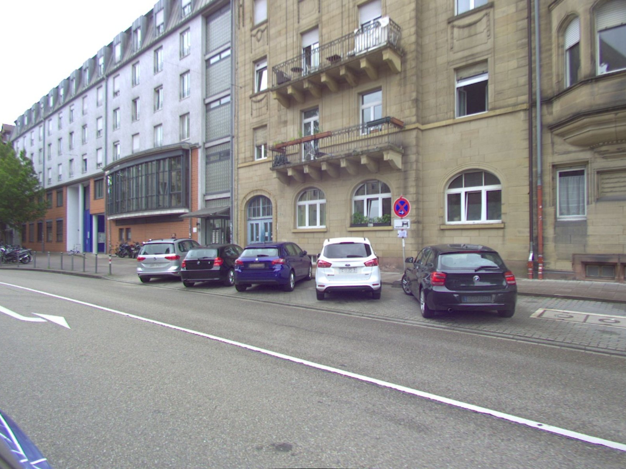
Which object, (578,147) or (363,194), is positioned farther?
(363,194)

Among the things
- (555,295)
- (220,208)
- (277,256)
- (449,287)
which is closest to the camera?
(449,287)

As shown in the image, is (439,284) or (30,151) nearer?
(439,284)

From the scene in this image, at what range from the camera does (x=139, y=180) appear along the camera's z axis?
27862 millimetres

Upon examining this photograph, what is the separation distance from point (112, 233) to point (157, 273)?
22.1m

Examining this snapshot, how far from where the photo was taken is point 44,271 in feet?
73.2

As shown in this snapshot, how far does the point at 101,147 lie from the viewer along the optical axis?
116 feet

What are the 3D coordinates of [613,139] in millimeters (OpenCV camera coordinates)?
(8294, -2547, 10682)

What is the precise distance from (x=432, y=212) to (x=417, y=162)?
1.91 m

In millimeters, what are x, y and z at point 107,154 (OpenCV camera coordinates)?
(-18068, -6822, 34437)

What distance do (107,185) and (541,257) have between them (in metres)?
33.8

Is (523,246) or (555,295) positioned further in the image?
(523,246)

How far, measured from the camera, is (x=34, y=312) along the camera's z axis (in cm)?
855

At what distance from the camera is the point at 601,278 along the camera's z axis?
11107 millimetres

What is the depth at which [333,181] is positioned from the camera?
55.9ft

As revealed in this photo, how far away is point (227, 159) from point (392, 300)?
16.4m

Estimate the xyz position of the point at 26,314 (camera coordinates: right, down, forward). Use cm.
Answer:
(-609, 166, 836)

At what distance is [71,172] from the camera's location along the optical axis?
135 ft

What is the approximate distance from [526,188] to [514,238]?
158 centimetres

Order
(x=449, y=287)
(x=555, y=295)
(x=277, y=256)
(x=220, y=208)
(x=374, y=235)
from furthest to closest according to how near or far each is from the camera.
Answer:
(x=220, y=208) > (x=374, y=235) > (x=277, y=256) > (x=555, y=295) > (x=449, y=287)

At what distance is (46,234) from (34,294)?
134ft

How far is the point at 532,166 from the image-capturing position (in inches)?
485

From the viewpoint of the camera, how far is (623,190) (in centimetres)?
1089
